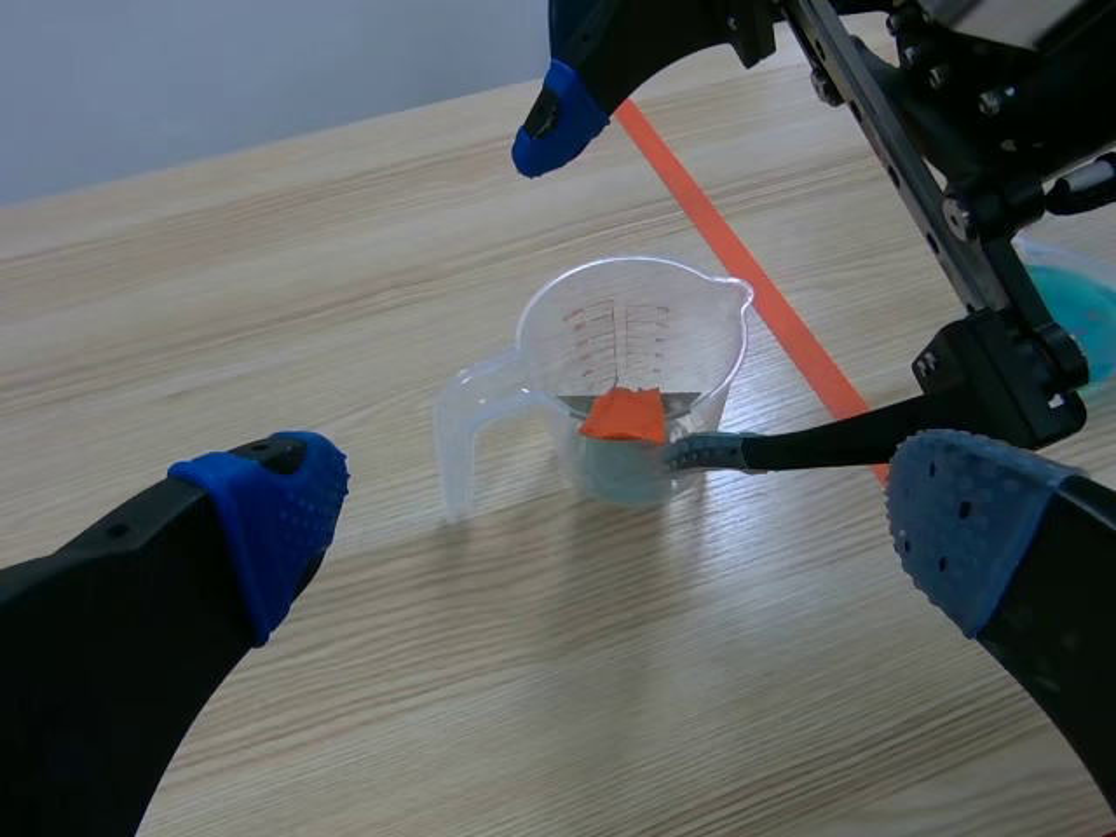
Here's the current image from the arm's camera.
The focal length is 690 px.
**Question:** If tape were laid horizontally from the left edge of the picture, which would it reach using less tape, the orange tag at (621,417) or the strip?
**Answer:** the orange tag

**Question:** Suppose this picture is shown in a mirrored, selfie-style preview. Does the orange tag at (621,417) appear on the right or left side of the strip?
**Answer:** right

**Question:** Pulled directly away from the camera, would the strip lead the way ahead of the orange tag at (621,417)?
**Answer:** yes

